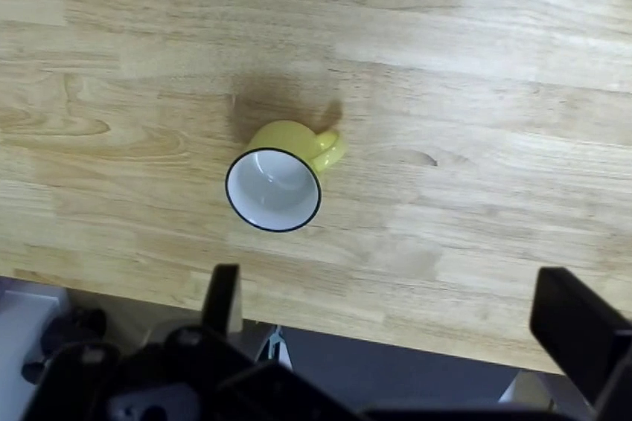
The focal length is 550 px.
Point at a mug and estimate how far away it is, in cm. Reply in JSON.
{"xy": [273, 186], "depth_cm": 61.5}
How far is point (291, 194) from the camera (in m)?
0.605
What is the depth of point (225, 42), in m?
0.552
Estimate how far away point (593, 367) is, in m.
0.130
